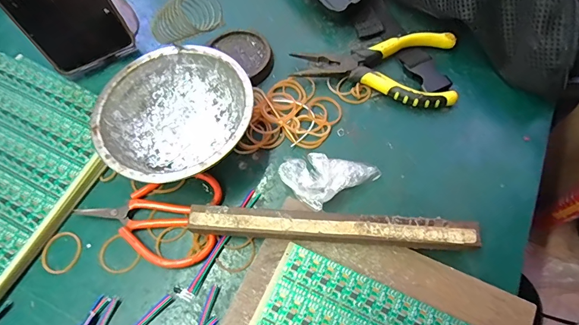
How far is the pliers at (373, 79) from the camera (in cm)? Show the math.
Opposite edges: (290, 53), (457, 100)
Actual span across the view ≈ 16.5 cm
Span in pixels = √((457 - 290)² + (100 - 53)²) = 173 px
Focal length ≈ 360 px
Distance = focal length · actual span / span in pixels = 360 · 16.5 / 173 = 34.3 cm
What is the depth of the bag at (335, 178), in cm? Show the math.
Opposite edges: (278, 174), (380, 174)
Actual span across the view ≈ 8.4 cm
Span in pixels = 380 - 278 = 102 px
Distance = focal length · actual span / span in pixels = 360 · 8.4 / 102 = 29.6 cm
